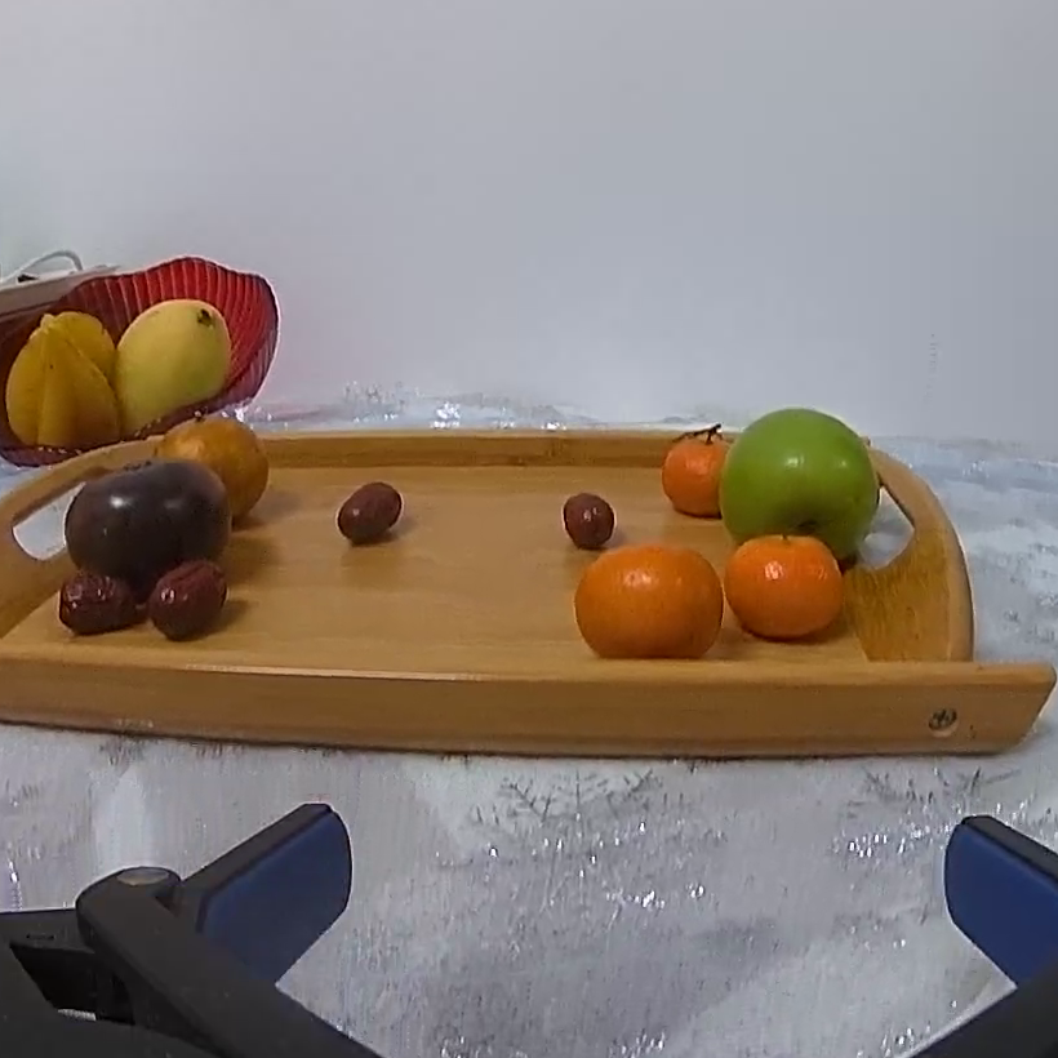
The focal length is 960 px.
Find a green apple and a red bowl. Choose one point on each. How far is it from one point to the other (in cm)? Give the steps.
Green apple: pixel (799, 481), depth: about 32.0 cm
Red bowl: pixel (250, 305), depth: about 60.7 cm
Gap in the image plane: about 36.5 cm
Depth gap = 60.7 - 32.0 = 28.7 cm
Distance = sqrt(gap in the image plane^2 + depth gap^2) = sqrt(36.5^2 + 28.7^2) = 46.4 cm
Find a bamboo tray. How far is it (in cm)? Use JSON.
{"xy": [457, 694], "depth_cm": 24.0}
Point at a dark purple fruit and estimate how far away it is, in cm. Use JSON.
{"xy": [147, 524], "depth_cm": 29.8}
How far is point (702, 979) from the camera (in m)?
0.185
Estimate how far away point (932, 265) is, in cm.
68.3
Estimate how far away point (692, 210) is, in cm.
68.9
